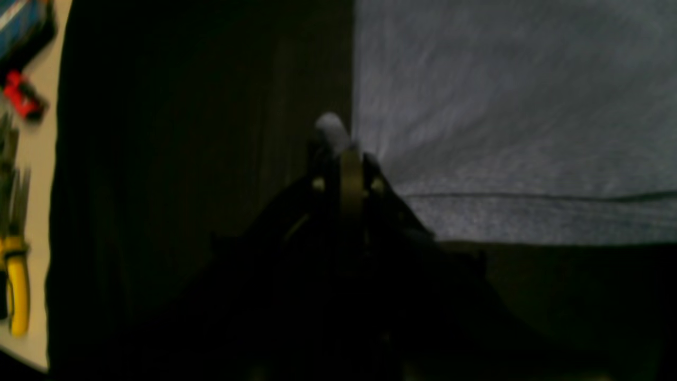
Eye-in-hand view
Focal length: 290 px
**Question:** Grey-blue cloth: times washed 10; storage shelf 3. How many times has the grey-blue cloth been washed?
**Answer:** 10 times

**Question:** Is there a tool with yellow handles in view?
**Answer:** Yes, at the left.

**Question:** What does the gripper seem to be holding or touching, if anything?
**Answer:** The edge of a grey-blue cloth, it seems.

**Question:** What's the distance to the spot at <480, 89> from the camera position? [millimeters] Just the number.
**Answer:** 176

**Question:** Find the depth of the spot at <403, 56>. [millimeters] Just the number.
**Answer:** 192

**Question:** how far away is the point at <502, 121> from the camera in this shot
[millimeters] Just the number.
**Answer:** 171

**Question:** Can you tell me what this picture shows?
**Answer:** A dark gripper reaches over a dark surface beside a piece of grey-blue cloth, with some tools on a pale surface at the left edge.

